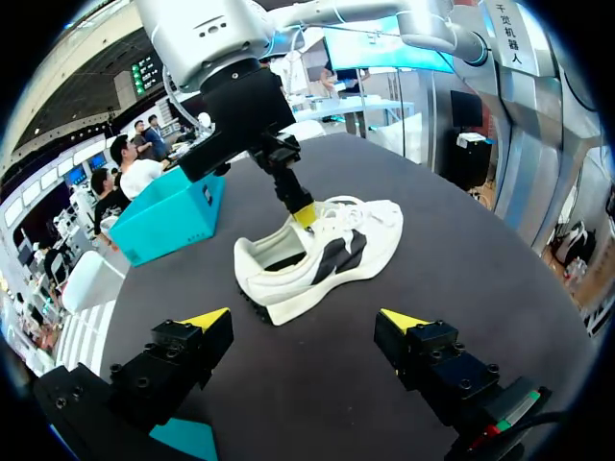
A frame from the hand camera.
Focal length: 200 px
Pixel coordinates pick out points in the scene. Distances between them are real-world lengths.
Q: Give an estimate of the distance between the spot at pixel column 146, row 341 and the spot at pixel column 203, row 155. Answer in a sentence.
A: The distance from the spot at pixel column 146, row 341 to the spot at pixel column 203, row 155 is 14.1 inches.
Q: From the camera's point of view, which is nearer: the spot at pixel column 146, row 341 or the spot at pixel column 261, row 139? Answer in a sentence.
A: Between the spot at pixel column 146, row 341 and the spot at pixel column 261, row 139, the one that comes first in depth is the spot at pixel column 261, row 139.
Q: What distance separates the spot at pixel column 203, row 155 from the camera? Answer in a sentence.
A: The spot at pixel column 203, row 155 is at a depth of 5.7 inches.
